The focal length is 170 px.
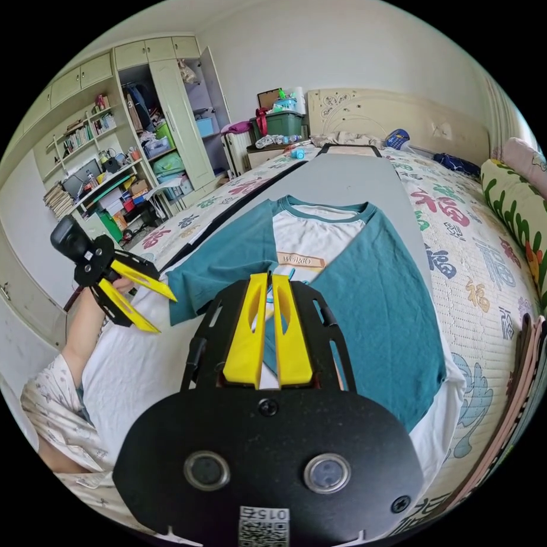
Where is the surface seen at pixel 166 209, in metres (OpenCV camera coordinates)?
(-1.422, -0.874, 1.891)

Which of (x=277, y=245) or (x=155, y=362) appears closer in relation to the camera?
(x=155, y=362)

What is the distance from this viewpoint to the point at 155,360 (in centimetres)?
19.4

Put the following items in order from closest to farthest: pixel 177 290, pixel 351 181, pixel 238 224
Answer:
pixel 177 290, pixel 238 224, pixel 351 181

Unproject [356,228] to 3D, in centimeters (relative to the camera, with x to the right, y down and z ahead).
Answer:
(16.5, -9.0, 30.5)

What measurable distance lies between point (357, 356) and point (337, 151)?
1.404 metres

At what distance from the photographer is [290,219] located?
37.0 cm

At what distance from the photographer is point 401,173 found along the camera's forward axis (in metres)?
0.588

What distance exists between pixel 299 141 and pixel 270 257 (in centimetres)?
179.7

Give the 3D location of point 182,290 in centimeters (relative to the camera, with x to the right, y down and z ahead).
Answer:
(-16.3, 2.9, 27.2)

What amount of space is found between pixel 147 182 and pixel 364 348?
2598mm

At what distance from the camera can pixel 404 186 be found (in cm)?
46.5

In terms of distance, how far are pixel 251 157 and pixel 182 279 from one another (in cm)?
188.9

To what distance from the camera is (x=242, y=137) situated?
1707 mm

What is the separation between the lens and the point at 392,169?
619 mm

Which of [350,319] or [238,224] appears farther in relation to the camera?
[238,224]

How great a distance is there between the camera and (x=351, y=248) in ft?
0.887

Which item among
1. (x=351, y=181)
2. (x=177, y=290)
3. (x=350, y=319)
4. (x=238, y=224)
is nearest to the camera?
(x=350, y=319)

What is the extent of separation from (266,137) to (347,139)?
87.8 cm

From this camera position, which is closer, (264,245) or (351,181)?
(264,245)

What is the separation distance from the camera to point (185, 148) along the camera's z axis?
5.804 ft

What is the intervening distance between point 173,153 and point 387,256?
104.96 inches

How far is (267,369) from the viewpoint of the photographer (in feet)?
0.549
